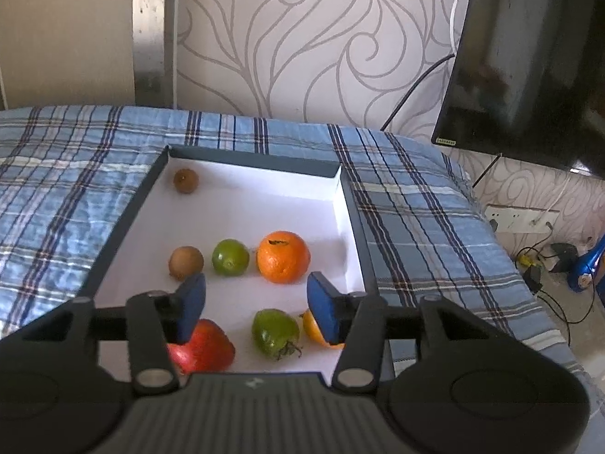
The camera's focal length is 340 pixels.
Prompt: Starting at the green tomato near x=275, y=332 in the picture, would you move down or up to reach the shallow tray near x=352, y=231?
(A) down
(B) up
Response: (B) up

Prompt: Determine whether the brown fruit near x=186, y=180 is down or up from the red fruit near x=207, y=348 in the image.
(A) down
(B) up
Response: (B) up

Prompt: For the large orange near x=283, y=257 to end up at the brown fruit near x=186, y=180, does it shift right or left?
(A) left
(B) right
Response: (A) left

